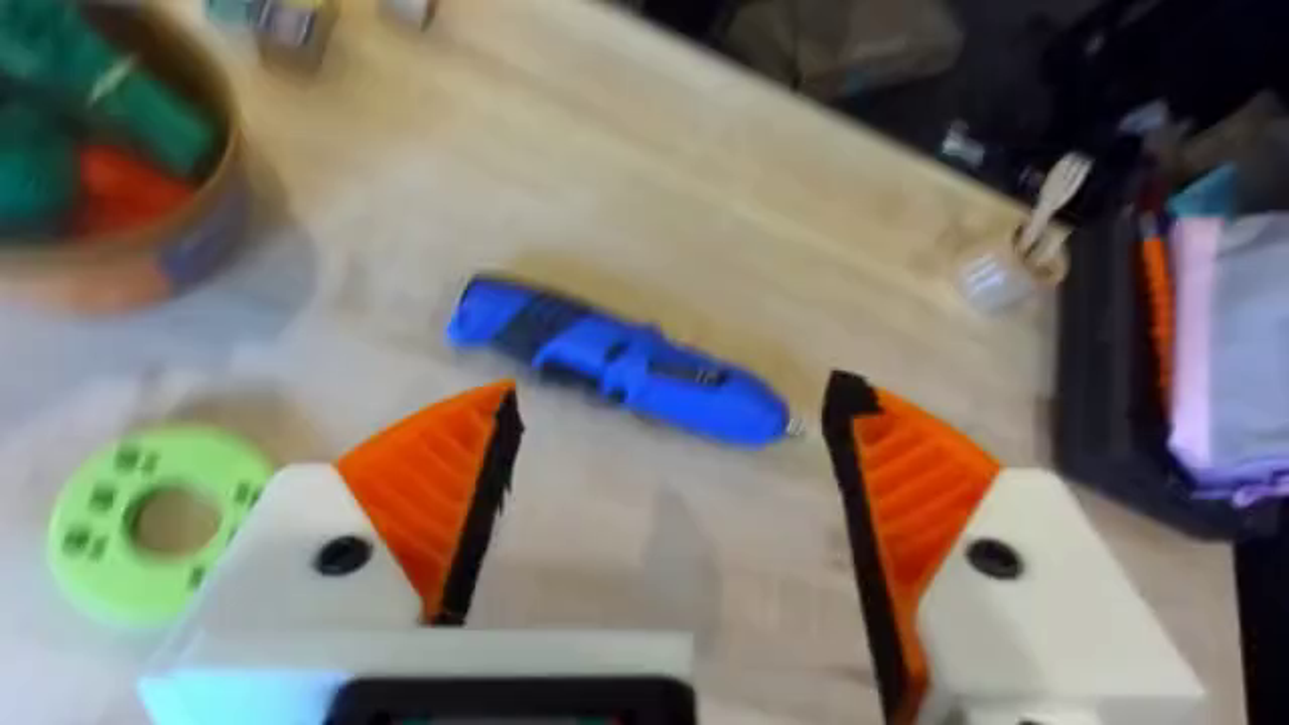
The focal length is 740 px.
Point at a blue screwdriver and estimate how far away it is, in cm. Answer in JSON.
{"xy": [613, 363], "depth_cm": 41.2}
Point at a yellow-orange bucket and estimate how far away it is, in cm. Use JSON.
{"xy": [139, 254], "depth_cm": 29.8}
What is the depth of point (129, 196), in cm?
32.8
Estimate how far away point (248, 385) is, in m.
0.38
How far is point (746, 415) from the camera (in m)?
0.43
